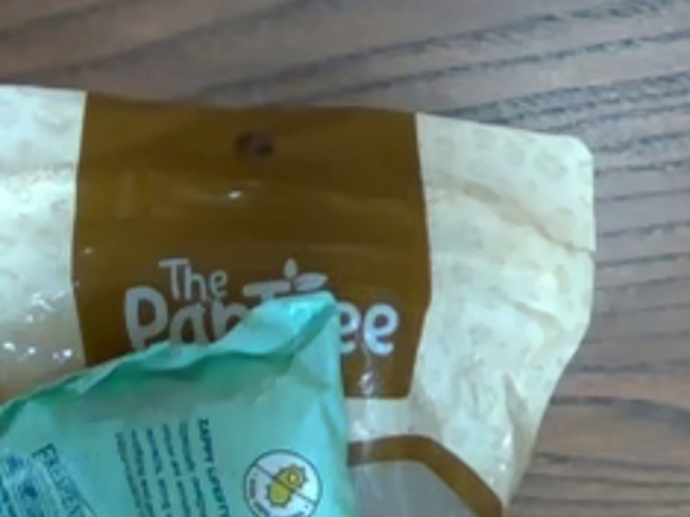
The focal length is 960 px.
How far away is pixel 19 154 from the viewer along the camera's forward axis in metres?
0.200

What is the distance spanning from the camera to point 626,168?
0.223m

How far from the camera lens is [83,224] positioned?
0.632 feet

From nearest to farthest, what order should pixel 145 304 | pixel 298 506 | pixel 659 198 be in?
pixel 298 506 → pixel 145 304 → pixel 659 198

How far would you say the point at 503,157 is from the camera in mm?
217

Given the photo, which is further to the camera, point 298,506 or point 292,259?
point 292,259

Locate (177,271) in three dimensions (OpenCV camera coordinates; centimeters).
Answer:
(-3.1, 0.3, 18.9)

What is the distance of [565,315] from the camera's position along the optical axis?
21.1 cm

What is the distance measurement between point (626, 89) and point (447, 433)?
9.2 cm

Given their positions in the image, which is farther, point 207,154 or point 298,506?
point 207,154

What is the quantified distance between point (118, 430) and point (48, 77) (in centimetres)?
10.0

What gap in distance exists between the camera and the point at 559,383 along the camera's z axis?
8.86 inches

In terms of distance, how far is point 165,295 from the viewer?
0.621 feet

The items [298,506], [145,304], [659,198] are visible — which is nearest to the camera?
[298,506]

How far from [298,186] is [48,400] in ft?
0.208

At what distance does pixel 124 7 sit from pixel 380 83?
6.0 cm

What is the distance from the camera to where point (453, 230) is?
0.201 m

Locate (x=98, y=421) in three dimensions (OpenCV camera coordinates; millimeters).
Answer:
(-41, 28, 167)

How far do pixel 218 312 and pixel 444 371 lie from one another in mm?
47

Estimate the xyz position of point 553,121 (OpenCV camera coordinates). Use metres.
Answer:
(0.050, -0.032, 0.224)

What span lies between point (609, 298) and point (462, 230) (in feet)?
0.155

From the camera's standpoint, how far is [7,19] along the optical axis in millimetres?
231
